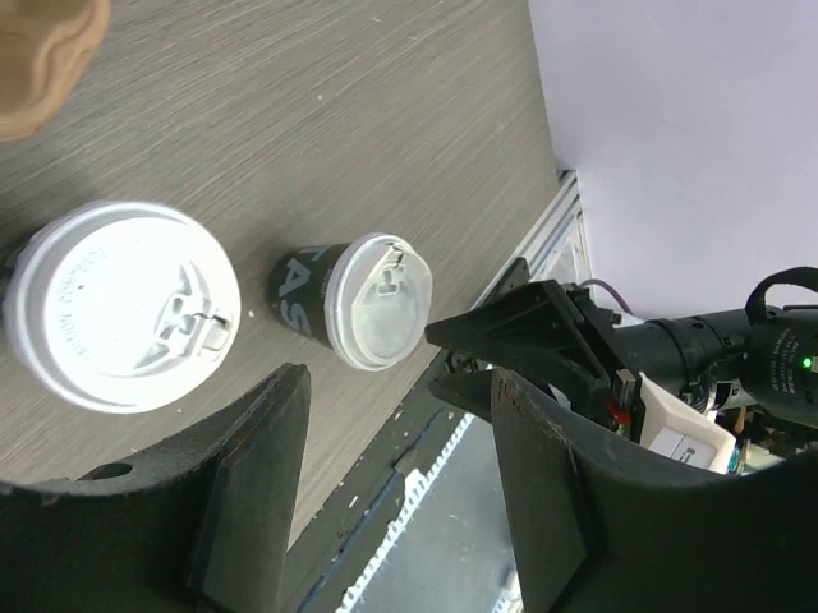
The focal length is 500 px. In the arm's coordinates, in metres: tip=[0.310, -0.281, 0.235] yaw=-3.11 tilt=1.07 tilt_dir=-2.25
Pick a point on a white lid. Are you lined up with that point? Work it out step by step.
White lid: at (123, 303)
Where the gripper would land if lowered straight down: (194, 323)
Error right in the picture ≈ -0.030 m
Error up in the picture ≈ 0.012 m
Picture right, in the arm's axes = (cos(yaw), sin(yaw)) = (cos(-3.11), sin(-3.11)) = (-1.000, -0.032)
Picture up, in the arm's axes = (-sin(yaw), cos(yaw)) = (0.032, -1.000)
Move = error right * picture right + error up * picture up = -0.030 * (-1.000, -0.032) + 0.012 * (0.032, -1.000) = (0.030, -0.011) m
Goal = tip + move = (0.310, -0.281) + (0.030, -0.011) = (0.340, -0.292) m
Distance to move = sqrt(0.030^2 + (-0.011)^2) = 0.032 m
Lined up (within 0.02 m)? 0.032 >= 0.02, so no
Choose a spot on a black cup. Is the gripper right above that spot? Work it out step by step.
Black cup: at (299, 280)
Where the gripper would land if lowered straight down: (194, 323)
Error right in the picture ≈ 0.099 m
Error up in the picture ≈ 0.009 m
Picture right, in the arm's axes = (cos(yaw), sin(yaw)) = (cos(-3.11), sin(-3.11)) = (-1.000, -0.032)
Picture up, in the arm's axes = (-sin(yaw), cos(yaw)) = (0.032, -1.000)
Move = error right * picture right + error up * picture up = 0.099 * (-1.000, -0.032) + 0.009 * (0.032, -1.000) = (-0.099, -0.012) m
Goal = tip + move = (0.310, -0.281) + (-0.099, -0.012) = (0.211, -0.293) m
Distance to move = sqrt((-0.099)^2 + (-0.012)^2) = 0.100 m
Lined up (within 0.02 m)? 0.100 >= 0.02, so no
